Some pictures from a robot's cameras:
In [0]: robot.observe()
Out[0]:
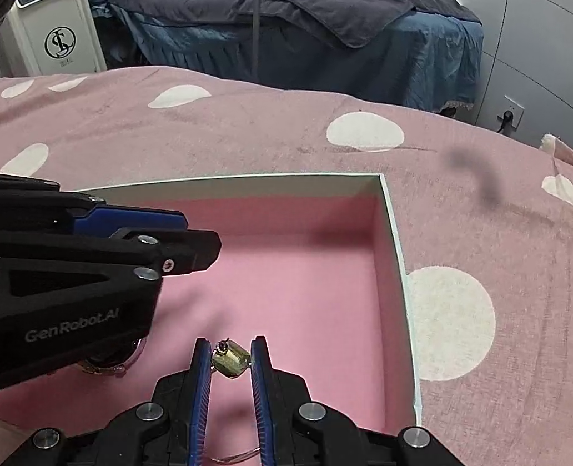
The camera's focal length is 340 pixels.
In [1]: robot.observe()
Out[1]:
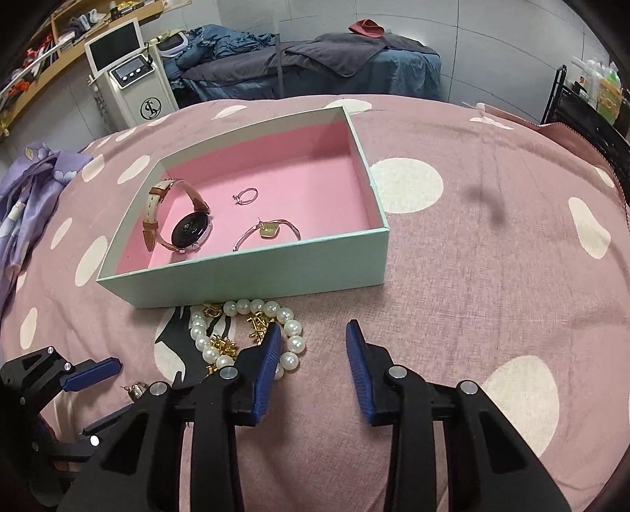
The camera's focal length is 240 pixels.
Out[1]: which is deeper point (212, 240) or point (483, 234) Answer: point (212, 240)
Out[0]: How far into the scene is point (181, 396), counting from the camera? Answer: 8.2 centimeters
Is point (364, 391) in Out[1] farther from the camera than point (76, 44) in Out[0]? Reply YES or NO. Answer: NO
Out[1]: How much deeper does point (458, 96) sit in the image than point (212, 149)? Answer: 61.8 centimeters
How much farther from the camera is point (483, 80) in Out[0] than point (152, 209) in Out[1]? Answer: 85.2 centimeters
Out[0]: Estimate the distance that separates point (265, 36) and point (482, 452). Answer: 81.5 centimeters
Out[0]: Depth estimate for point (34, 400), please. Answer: 13.6 centimeters
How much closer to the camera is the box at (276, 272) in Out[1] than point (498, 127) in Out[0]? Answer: 92.3 centimeters
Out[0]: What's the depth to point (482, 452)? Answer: 11.7 centimeters
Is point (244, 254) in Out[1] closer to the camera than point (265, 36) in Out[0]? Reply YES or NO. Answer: YES
